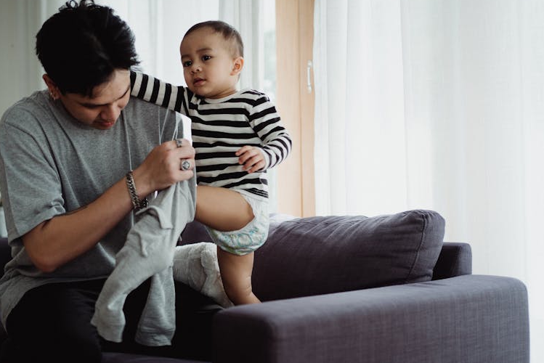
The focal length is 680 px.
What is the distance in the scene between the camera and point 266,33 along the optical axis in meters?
3.21

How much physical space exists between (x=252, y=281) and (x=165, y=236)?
26.8 inches

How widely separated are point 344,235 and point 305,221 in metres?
0.27

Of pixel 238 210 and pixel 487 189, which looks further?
pixel 487 189

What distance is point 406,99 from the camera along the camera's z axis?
2.27m

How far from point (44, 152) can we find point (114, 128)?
200 millimetres

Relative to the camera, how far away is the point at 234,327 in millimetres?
1156

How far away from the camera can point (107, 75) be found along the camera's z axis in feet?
4.82

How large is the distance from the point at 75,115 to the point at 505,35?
1.25 meters

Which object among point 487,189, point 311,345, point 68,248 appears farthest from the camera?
point 487,189

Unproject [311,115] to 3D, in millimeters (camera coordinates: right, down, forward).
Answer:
(171, -290, 2976)

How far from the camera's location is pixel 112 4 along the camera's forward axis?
394 cm

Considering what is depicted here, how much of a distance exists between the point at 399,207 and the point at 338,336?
125 centimetres

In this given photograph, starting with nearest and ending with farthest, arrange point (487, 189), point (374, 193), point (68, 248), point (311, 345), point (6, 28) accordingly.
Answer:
point (311, 345)
point (68, 248)
point (487, 189)
point (374, 193)
point (6, 28)

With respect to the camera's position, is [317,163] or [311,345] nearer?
[311,345]

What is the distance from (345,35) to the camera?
257cm

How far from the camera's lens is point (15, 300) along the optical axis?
159cm

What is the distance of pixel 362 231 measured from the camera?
1.78 meters

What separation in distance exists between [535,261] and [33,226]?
137cm

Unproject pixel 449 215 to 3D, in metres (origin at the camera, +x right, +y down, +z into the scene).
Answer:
(0.56, 0.11, 2.15)

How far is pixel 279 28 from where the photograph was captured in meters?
3.12

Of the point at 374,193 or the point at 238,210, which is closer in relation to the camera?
the point at 238,210

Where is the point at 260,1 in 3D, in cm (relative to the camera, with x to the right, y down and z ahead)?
(-5, -80, 300)
